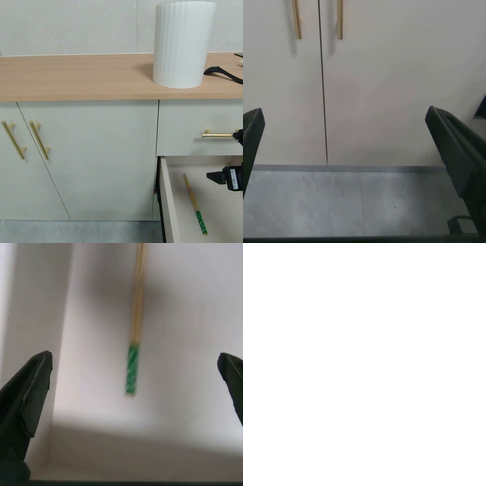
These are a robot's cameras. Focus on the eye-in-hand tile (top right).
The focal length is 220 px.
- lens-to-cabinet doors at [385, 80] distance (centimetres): 53.6
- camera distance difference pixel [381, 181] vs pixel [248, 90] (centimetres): 35.2
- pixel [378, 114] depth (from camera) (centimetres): 60.7
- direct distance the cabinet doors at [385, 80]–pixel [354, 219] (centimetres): 48.1
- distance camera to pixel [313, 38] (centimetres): 44.0
